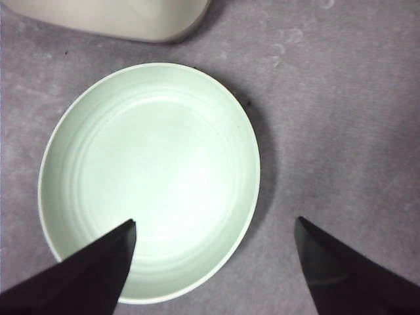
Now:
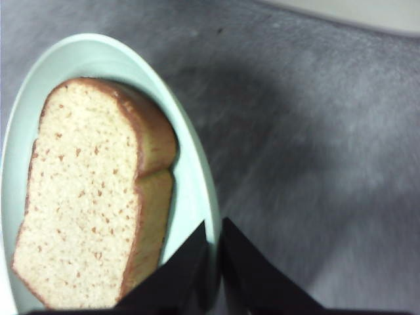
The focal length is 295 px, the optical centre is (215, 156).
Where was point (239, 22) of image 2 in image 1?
[77, 45]
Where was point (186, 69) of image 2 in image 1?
[45, 78]
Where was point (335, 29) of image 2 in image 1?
[131, 44]
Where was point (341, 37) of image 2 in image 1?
[134, 48]
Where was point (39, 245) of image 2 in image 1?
out of view
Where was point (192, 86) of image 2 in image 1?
[51, 87]
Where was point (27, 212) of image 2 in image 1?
out of view
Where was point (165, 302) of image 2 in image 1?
on the gripper
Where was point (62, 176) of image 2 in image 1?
out of view
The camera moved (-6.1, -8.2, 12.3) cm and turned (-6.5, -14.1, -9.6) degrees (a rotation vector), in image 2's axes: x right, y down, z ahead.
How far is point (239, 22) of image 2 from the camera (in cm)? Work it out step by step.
Match in image 1: (77, 45)
Lens distortion: small
Without the rotation = (77, 45) rotated by (6.5, 14.1, 9.6) degrees = (175, -1)
Disparity in x = 175 - 239 = -64 px
Pixels from centre = 175 - 215 = -40 px
Depth = (focal length * move right - pixels from centre * move ahead) / disparity = (295 * (-6.1) - (-40) * 12.3) / (-64) = (-1799.5 - (-492)) / (-64) = -1307.5 / (-64) = 20.4 cm
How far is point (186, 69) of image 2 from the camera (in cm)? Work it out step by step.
Match in image 1: (45, 78)
Lens distortion: small
Without the rotation = (45, 78) rotated by (6.5, 14.1, 9.6) degrees = (143, 30)
Disparity in x = 143 - 186 = -43 px
Pixels from centre = 143 - 215 = -72 px
Depth = (focal length * move right - pixels from centre * move ahead) / disparity = (295 * (-6.1) - (-72) * 12.3) / (-43) = (-1799.5 - (-885.6)) / (-43) = -913.9 / (-43) = 21.3 cm
